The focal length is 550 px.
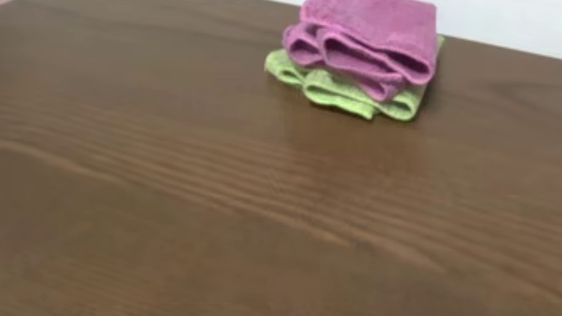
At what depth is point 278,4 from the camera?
65.6cm

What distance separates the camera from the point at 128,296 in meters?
0.311

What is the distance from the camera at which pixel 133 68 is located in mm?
525

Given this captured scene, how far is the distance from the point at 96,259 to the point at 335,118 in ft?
0.700

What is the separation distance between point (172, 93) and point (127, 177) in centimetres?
11.7

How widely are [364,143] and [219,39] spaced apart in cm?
22.3

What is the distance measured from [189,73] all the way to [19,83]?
13.6 cm

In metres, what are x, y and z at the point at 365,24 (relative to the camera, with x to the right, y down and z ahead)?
(0.070, -0.109, 0.443)

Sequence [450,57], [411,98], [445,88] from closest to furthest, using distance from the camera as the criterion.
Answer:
[411,98]
[445,88]
[450,57]

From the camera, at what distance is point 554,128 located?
0.439m

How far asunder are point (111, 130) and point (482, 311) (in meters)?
0.302

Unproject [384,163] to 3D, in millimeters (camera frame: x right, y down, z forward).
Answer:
(78, 4, 402)

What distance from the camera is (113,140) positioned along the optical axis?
432 millimetres

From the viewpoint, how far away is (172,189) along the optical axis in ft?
1.257

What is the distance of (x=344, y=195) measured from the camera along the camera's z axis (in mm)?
374

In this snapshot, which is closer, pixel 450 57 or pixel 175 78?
pixel 175 78

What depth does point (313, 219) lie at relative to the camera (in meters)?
0.356

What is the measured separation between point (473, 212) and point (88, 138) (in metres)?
0.284

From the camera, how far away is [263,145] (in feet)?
1.392

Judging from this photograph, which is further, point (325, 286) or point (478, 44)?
point (478, 44)

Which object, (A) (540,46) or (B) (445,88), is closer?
(B) (445,88)

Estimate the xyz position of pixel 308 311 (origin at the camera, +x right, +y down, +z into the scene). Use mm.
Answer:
(16, 84, 297)

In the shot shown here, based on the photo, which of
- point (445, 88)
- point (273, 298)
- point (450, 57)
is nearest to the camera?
point (273, 298)
